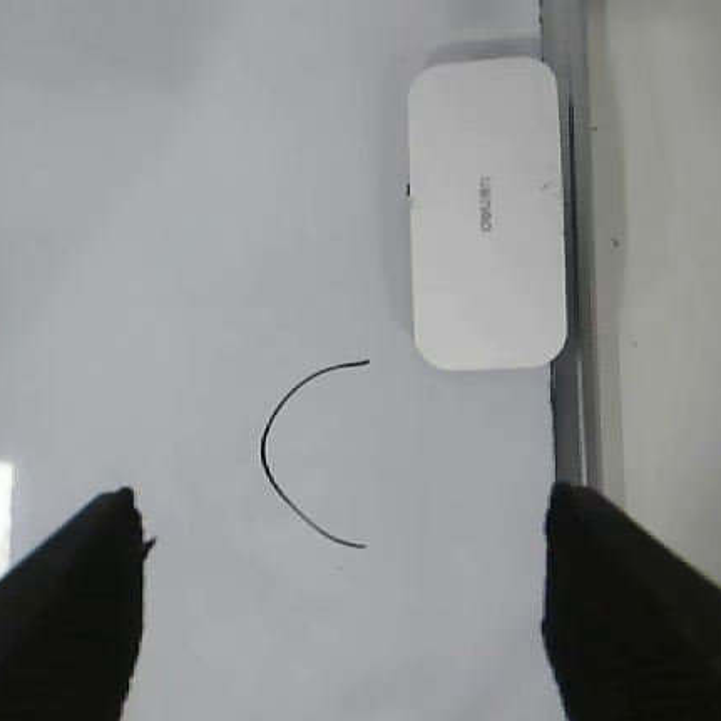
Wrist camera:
[request] Tell me the width of the white rounded-rectangle plastic eraser in the real world. In centimetres, please.
[reply] 6.0 cm
[request] So how far away from us is the white rounded-rectangle plastic eraser in this picture? In centimetres, please.
[reply] 33.3 cm.
[request] What length does the white rounded-rectangle plastic eraser have? In centimetres, please.
[reply] I make the white rounded-rectangle plastic eraser about 12.7 cm.
